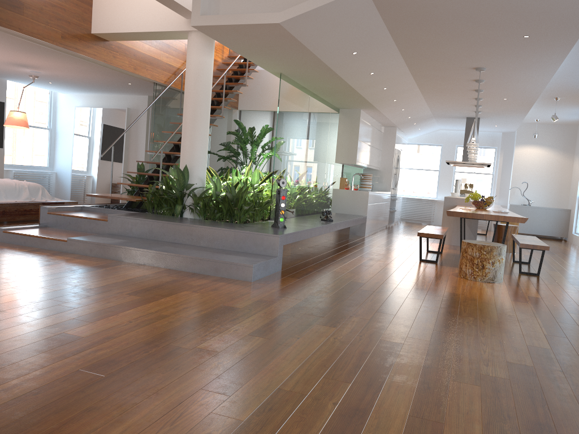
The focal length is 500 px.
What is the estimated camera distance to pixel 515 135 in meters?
12.6

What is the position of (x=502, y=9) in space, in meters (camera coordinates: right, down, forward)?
(1.84, -1.78, 4.31)

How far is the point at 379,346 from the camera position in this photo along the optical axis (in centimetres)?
294

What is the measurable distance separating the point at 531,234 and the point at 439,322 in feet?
31.3

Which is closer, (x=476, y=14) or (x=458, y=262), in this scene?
(x=476, y=14)

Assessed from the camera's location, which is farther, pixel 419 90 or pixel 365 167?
pixel 365 167

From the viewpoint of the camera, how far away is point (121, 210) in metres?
6.29

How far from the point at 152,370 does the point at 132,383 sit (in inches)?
6.4

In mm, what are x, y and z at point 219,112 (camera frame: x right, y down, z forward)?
(-1189, -1762, 8471)

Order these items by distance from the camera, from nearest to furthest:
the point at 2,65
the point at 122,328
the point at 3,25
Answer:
the point at 122,328, the point at 3,25, the point at 2,65

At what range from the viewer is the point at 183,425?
186cm

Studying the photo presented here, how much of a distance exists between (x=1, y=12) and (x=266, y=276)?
388 centimetres

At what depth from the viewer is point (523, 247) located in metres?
5.95

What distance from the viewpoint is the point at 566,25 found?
458 cm

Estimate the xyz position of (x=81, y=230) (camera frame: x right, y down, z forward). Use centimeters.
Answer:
(-241, 16, 581)

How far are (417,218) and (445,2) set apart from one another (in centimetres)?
987

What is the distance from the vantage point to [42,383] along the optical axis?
211 cm

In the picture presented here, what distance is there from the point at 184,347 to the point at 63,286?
5.15 feet

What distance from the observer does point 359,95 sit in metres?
7.60

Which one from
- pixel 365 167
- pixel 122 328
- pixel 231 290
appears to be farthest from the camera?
pixel 365 167

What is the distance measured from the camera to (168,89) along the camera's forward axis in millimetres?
8256

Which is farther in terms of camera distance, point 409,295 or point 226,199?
point 226,199

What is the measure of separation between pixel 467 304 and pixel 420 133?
9501mm
